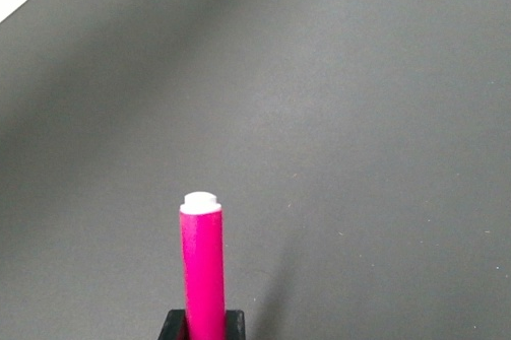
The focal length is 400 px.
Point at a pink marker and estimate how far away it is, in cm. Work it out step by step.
Location: (200, 212)
Edges: (187, 317), (224, 316)
Size in pixels = √((224 - 187)² + (317 - 316)²) = 37 px
Real size ≈ 1.4 cm
Distance from the camera = focal length · real size / size in pixels = 400 · 1.4 / 37 = 15.1 cm
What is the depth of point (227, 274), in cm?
27.9
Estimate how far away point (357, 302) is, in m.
0.267
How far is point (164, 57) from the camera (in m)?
0.391
